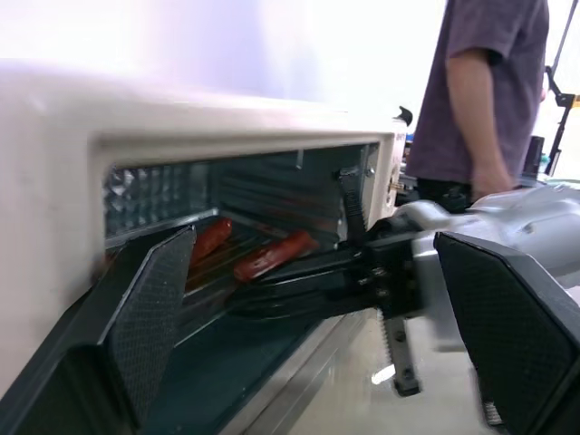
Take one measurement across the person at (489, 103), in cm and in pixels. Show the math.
True span ~ 28.1 cm
Opposite edges: (427, 88), (535, 115)
Span in pixels = sqrt((535 - 427)**2 + (115 - 88)**2) = 111 px
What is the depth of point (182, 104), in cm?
11.1
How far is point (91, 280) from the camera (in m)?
0.086
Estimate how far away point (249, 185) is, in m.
0.408
